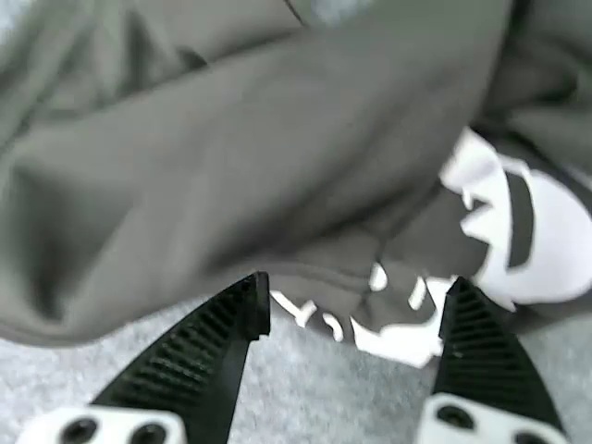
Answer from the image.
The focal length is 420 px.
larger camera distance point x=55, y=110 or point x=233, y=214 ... point x=55, y=110
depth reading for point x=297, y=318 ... 6.2 in
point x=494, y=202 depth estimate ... 5.5 in
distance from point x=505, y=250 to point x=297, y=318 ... 3.0 in
